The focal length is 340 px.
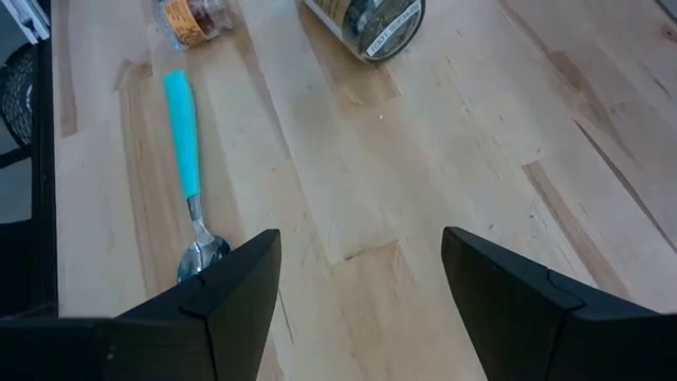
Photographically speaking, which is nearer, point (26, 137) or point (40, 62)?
point (26, 137)

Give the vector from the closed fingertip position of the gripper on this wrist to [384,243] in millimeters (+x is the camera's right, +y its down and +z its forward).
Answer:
(18, 15, 100)

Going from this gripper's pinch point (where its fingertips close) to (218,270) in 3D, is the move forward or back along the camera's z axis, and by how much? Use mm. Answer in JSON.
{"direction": "back", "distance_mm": 33}

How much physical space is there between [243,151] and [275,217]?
0.06 metres

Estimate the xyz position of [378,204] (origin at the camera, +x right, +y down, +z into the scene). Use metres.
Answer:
(0.026, 0.010, 0.218)

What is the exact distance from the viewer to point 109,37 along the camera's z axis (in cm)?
32.1

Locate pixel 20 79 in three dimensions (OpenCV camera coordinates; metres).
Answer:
(-0.308, -0.106, 0.333)

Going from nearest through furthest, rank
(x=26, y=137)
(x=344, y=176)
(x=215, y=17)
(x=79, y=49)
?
(x=344, y=176) → (x=215, y=17) → (x=26, y=137) → (x=79, y=49)

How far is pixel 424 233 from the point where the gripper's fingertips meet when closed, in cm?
10.7

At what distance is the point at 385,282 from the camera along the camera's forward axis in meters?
0.20

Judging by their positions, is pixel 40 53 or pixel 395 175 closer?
pixel 395 175

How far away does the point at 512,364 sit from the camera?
0.07 metres

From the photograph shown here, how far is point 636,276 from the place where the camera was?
0.589ft

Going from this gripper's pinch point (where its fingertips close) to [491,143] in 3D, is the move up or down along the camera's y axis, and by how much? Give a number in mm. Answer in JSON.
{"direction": "up", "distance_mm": 48}

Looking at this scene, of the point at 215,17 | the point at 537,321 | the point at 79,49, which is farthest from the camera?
the point at 79,49

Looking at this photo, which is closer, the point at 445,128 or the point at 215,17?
the point at 445,128

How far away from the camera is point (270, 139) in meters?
0.25

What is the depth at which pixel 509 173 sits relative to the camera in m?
0.21

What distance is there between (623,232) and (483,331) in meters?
0.16

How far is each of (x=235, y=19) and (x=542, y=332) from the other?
1.045 feet

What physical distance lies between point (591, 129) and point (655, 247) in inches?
2.91

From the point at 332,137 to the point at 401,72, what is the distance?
0.07 m

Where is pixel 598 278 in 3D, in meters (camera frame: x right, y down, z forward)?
(0.140, 0.048, 0.183)

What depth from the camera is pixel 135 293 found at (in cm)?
22.7

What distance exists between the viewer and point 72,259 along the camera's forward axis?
24.4 cm

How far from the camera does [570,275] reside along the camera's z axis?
0.18m

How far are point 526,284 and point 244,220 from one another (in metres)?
0.19
